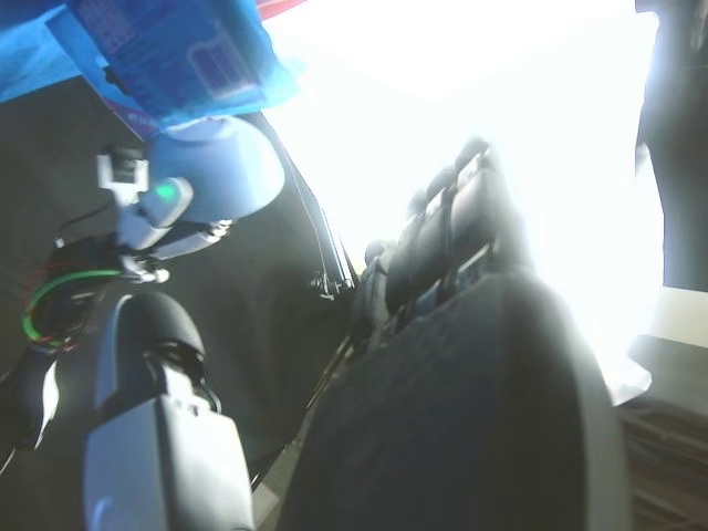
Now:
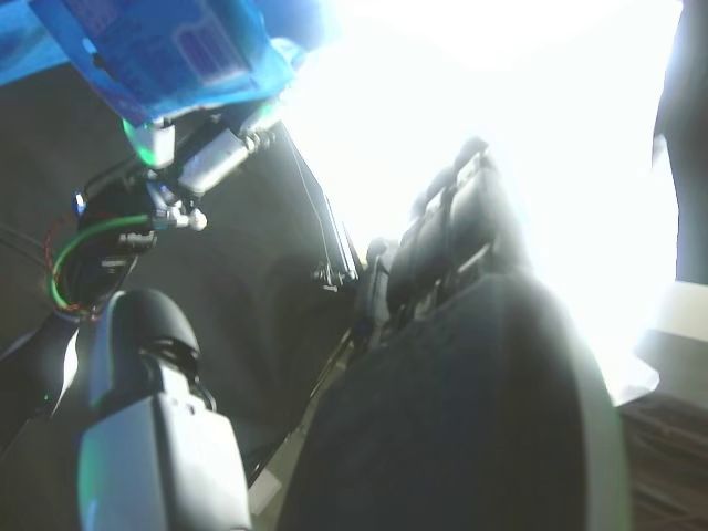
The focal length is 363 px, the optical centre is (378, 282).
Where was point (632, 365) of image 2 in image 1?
[625, 365]
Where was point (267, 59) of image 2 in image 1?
[274, 74]
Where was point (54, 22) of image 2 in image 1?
[70, 40]
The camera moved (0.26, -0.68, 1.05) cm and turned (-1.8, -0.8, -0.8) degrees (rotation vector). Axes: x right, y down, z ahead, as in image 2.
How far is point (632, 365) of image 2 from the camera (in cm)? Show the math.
In image 1: (625, 365)
Lens distortion: small
With the camera's turn undone = (625, 365) rotated by (1.8, 0.8, 0.8) degrees = (630, 357)
Shift in y = 357 - 365 = -8 px, too small to triangulate
Depth ~ 48.7 cm
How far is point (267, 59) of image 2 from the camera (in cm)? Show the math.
In image 1: (274, 74)
Lens distortion: small
With the camera's turn undone = (274, 74) rotated by (1.8, 0.8, 0.8) degrees = (281, 58)
Shift in x = 281 - 267 = 14 px
Pixels from centre = 281 - 378 = -97 px
Depth = (focal length * move right - pixels from centre * move ahead) / shift = (363 * 0.26 - (-97) * 1.05) / 14 = (94.38 - (-101.85)) / 14 = 196.23 / 14 = 14.0 cm
